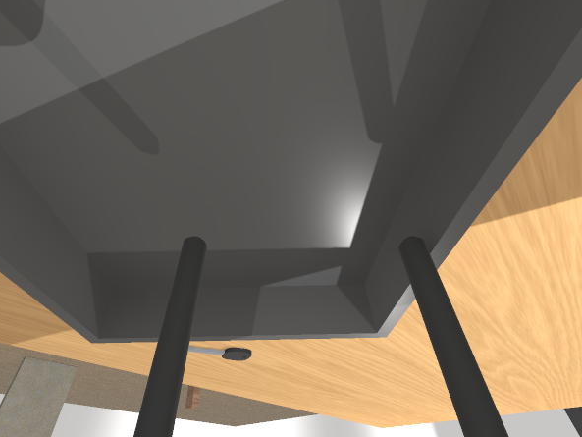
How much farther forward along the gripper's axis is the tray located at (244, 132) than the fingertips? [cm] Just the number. 1.9
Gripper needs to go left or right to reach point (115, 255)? left
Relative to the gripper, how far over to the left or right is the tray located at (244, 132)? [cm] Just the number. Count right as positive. -1.9
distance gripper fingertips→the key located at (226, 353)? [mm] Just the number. 189
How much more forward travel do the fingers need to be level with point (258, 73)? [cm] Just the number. 1.9
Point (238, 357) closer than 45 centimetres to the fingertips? Yep
